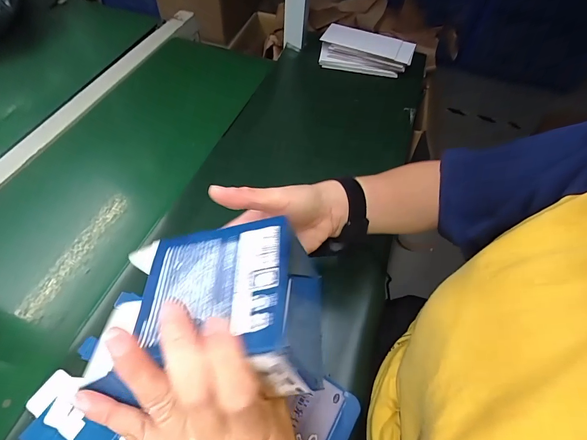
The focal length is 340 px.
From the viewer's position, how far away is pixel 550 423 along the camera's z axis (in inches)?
7.32

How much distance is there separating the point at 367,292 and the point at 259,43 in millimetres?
1123

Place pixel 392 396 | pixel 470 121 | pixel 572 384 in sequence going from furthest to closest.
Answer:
pixel 470 121
pixel 392 396
pixel 572 384

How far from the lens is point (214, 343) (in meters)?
0.159

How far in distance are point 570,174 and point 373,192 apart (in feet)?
0.535

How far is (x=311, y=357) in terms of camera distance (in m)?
0.218

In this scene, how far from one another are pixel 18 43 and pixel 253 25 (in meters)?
0.709

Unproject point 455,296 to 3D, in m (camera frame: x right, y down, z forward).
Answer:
(0.126, 0.059, 0.262)

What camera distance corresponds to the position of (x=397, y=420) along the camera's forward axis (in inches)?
14.92

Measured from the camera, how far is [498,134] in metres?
1.634

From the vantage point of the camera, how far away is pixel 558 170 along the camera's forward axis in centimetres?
24.1

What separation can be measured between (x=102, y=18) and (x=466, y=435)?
3.484 feet

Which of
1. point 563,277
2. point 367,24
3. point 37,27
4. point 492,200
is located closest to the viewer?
point 563,277

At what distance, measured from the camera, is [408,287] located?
0.947m

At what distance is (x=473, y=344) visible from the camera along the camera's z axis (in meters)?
0.236

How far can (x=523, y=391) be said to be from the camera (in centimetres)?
20.1

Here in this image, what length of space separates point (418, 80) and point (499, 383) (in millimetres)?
644

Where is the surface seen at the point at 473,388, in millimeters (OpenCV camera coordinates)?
(119, 111, 223)

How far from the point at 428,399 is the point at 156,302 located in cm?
20.9

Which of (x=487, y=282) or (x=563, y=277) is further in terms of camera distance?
(x=487, y=282)

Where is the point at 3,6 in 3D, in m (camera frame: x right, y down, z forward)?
(-0.515, -0.379, 0.594)

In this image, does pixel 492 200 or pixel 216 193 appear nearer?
pixel 216 193

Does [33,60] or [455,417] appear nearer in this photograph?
[455,417]
